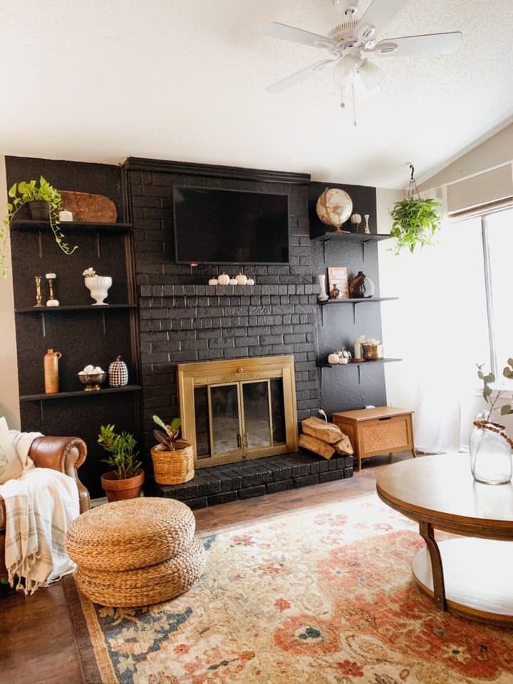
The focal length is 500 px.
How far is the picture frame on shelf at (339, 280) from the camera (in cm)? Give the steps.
Edge pixels: (337, 266), (338, 298)
Real size ≈ 29.4 cm
Size in the image = sqrt((338 - 337)^2 + (298 - 266)^2) = 32 px
Depth = focal length * real size / size in the image = 500 * 29.4 / 32 = 459.4 cm
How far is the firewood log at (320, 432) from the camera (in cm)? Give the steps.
Edge pixels: (301, 422), (343, 438)
Real size ≈ 36.7 cm
Size in the image = sqrt((343 - 301)^2 + (438 - 422)^2) = 45 px
Depth = focal length * real size / size in the image = 500 * 36.7 / 45 = 407.8 cm
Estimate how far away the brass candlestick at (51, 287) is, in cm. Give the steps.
Edge pixels: (51, 273), (52, 307)
Real size ≈ 23.6 cm
Size in the image = sqrt((52 - 51)^2 + (307 - 273)^2) = 34 px
Depth = focal length * real size / size in the image = 500 * 23.6 / 34 = 347.1 cm
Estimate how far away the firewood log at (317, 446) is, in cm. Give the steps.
Edge pixels: (298, 438), (334, 455)
Real size ≈ 31.7 cm
Size in the image = sqrt((334 - 298)^2 + (455 - 438)^2) = 40 px
Depth = focal length * real size / size in the image = 500 * 31.7 / 40 = 396.2 cm
